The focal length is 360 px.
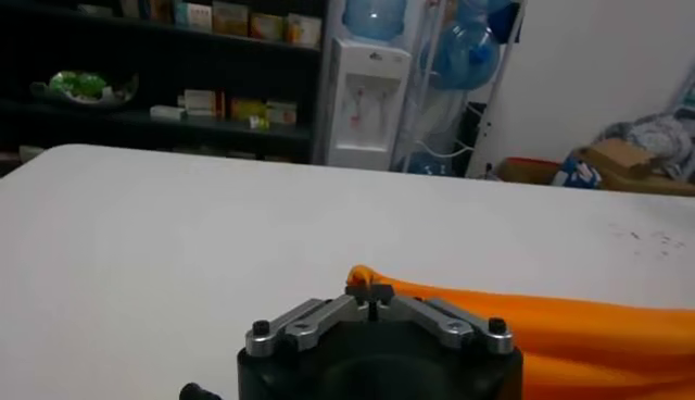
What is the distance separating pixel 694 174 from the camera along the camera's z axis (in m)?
2.036

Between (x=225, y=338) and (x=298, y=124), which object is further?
(x=298, y=124)

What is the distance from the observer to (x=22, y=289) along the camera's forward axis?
29.3 centimetres

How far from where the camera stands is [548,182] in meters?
2.139

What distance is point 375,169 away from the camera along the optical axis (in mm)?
1667

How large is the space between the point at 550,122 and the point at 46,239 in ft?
7.601

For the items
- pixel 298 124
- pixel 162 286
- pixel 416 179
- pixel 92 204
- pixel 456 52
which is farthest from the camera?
pixel 298 124

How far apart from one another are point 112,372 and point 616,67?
8.320ft

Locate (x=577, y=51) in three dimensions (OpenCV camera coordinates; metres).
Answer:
(1.225, -0.822, 1.895)

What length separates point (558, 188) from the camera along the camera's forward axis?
0.648 meters

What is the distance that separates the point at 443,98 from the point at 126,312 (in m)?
1.894

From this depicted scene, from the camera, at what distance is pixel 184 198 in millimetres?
445

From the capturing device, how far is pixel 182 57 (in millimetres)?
1641

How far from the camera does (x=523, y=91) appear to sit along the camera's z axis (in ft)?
6.431

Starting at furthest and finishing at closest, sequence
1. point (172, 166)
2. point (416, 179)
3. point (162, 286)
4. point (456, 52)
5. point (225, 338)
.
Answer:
1. point (456, 52)
2. point (416, 179)
3. point (172, 166)
4. point (162, 286)
5. point (225, 338)

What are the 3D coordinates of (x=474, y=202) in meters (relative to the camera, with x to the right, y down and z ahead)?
(0.194, -0.005, 0.550)

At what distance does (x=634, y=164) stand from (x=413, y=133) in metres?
1.157

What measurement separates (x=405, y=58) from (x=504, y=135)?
0.938 metres

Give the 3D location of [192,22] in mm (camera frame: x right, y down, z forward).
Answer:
(-660, -780, 1513)

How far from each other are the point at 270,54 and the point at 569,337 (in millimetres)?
1724

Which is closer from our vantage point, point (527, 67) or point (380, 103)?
point (380, 103)

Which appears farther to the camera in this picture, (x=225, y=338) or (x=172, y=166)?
(x=172, y=166)

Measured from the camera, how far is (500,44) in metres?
1.502
